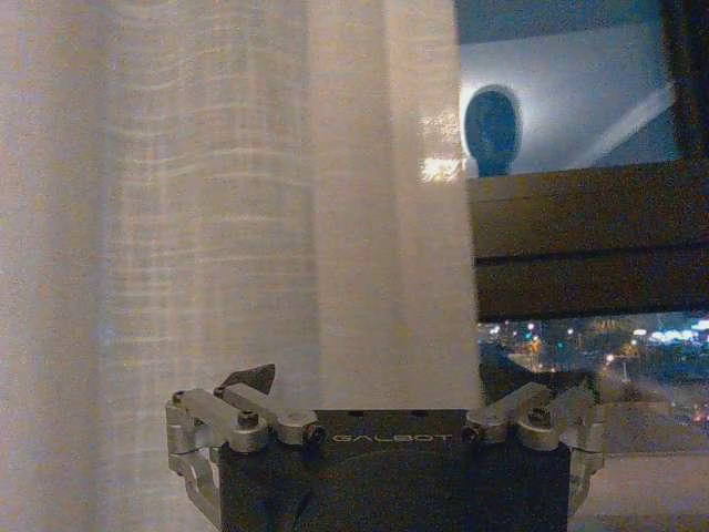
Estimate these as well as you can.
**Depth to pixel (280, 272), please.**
9.3 inches

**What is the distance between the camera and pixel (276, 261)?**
9.3 inches

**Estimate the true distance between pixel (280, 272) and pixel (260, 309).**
0.9 inches

